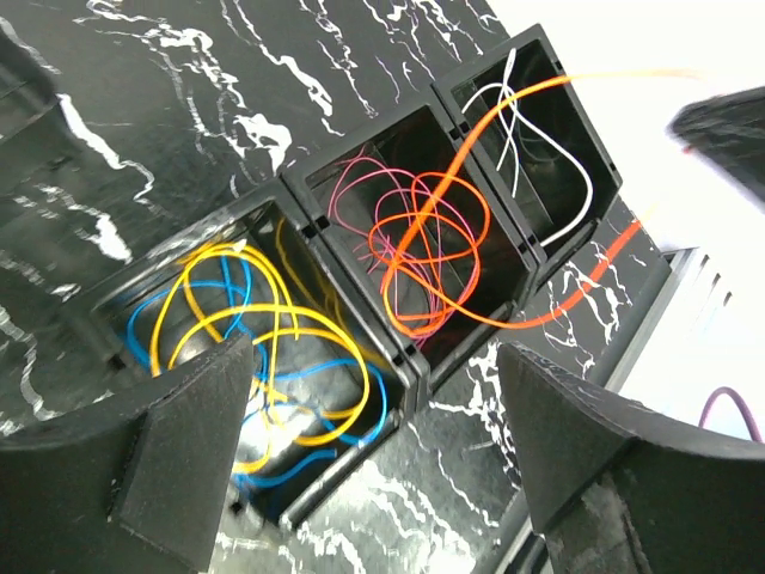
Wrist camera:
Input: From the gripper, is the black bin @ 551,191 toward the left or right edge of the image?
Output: right
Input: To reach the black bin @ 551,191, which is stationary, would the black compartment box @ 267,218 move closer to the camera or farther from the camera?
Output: farther
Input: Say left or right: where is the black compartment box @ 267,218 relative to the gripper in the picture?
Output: left
